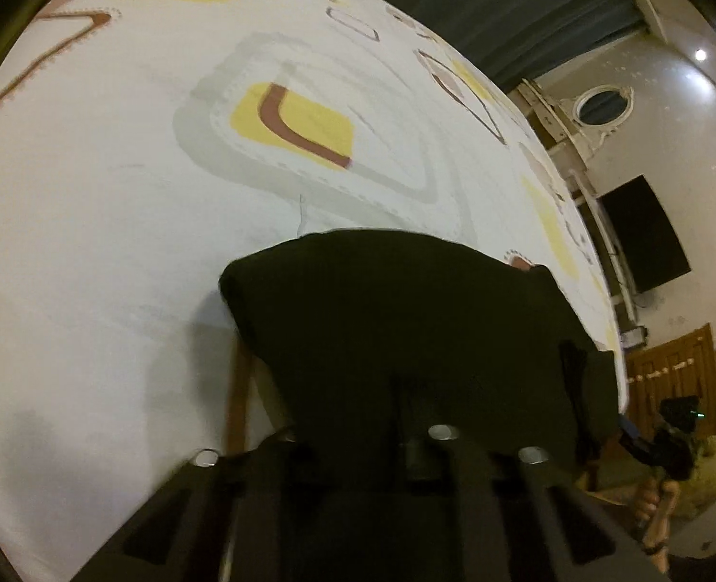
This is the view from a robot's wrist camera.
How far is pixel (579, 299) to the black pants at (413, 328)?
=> The distance is about 527 mm.
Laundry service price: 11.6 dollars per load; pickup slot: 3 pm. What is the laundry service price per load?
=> 11.6 dollars
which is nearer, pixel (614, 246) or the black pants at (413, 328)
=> Looks like the black pants at (413, 328).
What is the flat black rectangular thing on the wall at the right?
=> A television
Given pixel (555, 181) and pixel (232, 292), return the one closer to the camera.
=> It looks like pixel (232, 292) is nearer.
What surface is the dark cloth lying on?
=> A bed with a patterned white sheet
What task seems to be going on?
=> Someone seems to be folding or handling a dark garment with grippers.
